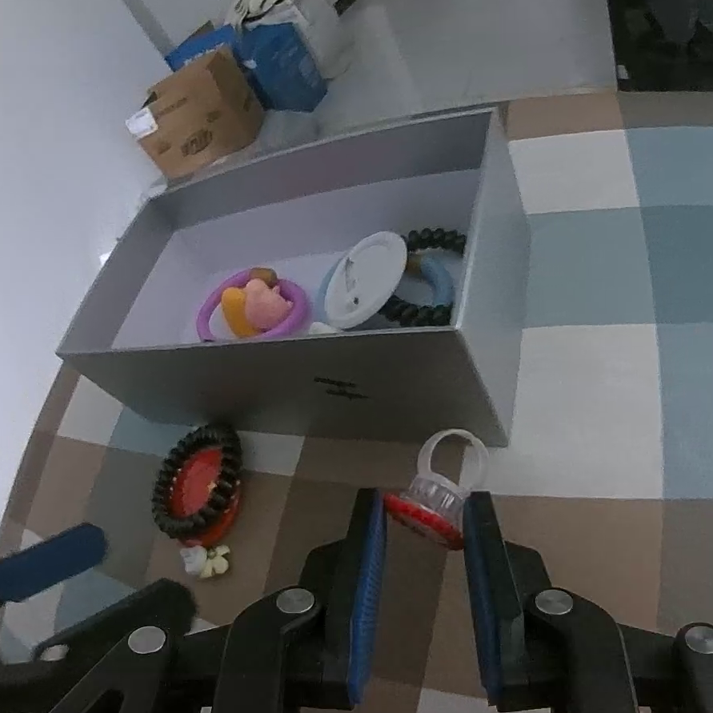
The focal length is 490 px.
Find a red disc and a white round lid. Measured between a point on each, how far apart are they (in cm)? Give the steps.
Red disc: at (197, 477), depth ≈ 18.3 cm
White round lid: at (366, 278), depth ≈ 18.1 cm
Offset across the image ≈ 10.5 cm
Depth offset = 18.3 - 18.1 = 0.2 cm
Distance = sqrt(offset across the image^2 + depth offset^2) = sqrt(10.5^2 + 0.2^2) = 10.5 cm
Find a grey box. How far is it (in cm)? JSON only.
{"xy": [290, 213], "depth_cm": 21.1}
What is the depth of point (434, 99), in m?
1.102
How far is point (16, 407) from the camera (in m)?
0.762
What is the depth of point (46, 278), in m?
0.815
